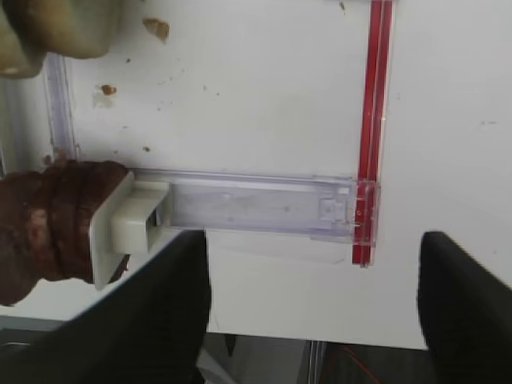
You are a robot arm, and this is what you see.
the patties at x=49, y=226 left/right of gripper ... Left.
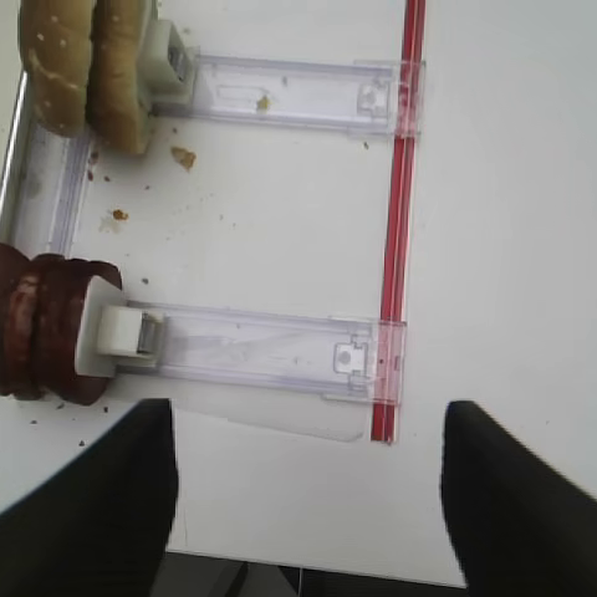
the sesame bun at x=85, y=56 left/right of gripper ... Left.
